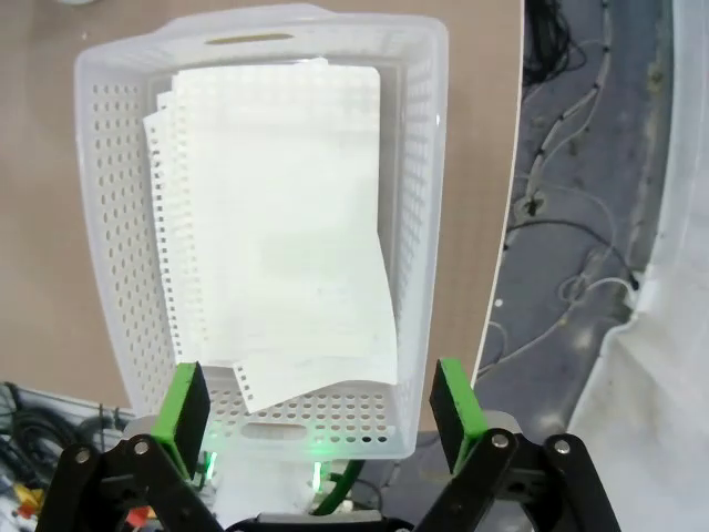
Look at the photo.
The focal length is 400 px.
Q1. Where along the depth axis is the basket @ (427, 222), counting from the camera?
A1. 8.6 in.

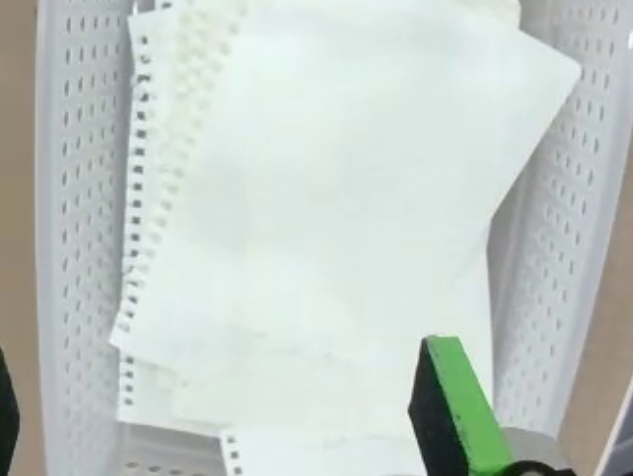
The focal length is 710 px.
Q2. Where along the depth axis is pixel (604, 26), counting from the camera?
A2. 9.5 in.

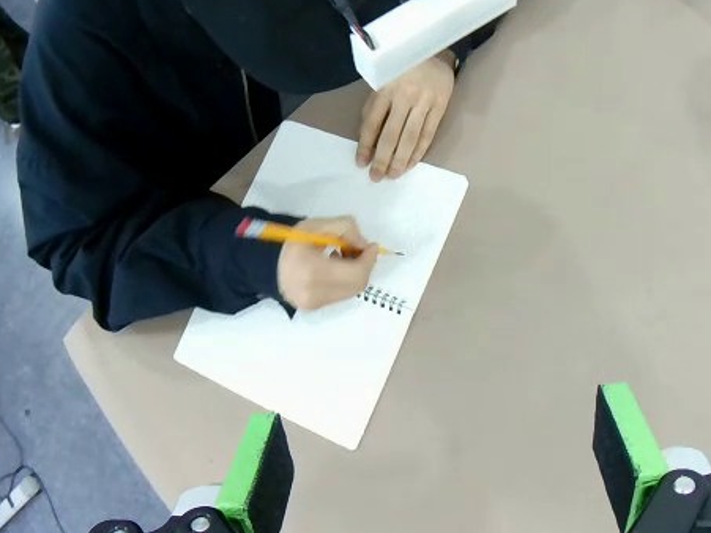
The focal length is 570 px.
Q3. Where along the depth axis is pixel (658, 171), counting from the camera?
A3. 19.6 in.

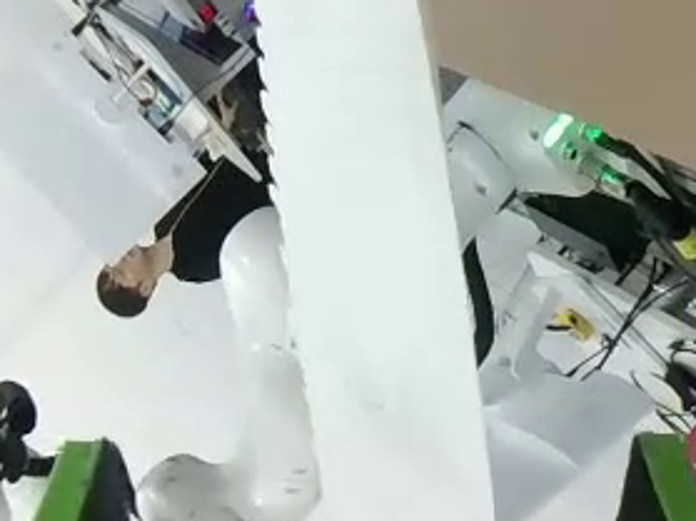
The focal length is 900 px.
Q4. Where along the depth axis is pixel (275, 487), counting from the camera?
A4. 37.0 in.

